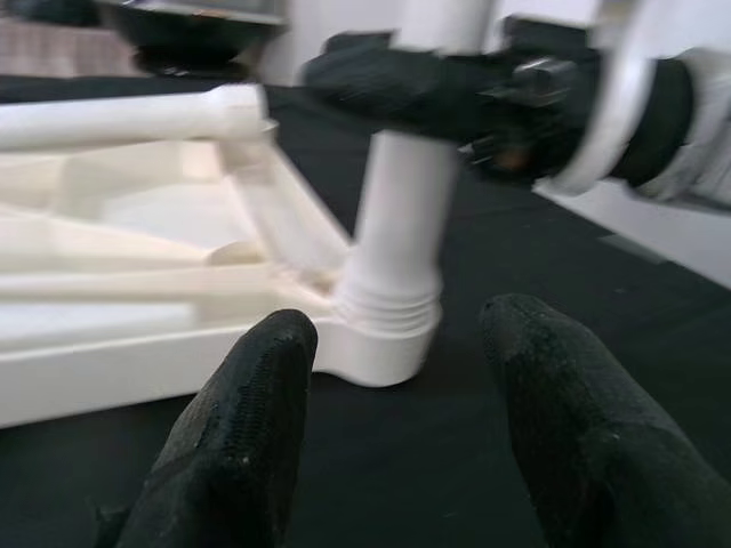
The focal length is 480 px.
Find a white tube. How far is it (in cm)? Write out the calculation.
Location: (224, 113)
Edge pixels: (131, 98), (133, 140)
Size in the image = √((133 - 131)² + (140 - 98)²) = 42 px
Real size ≈ 3.3 cm
Depth = focal length × real size / size in the image = 480 × 3.3 / 42 = 37.7 cm
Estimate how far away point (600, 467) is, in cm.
6.0
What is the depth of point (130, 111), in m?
0.383
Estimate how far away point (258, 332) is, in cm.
8.5
